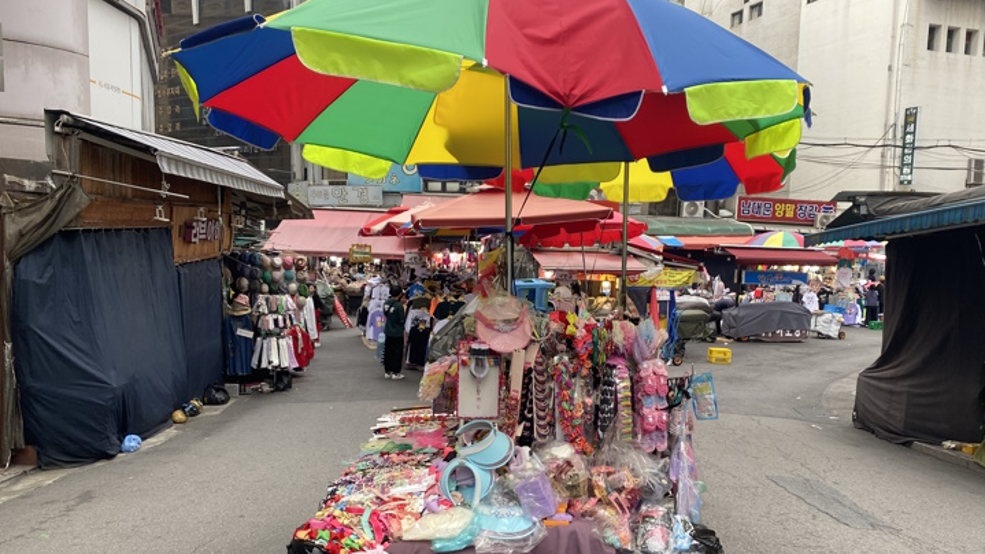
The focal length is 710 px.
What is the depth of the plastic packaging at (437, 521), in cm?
346.7
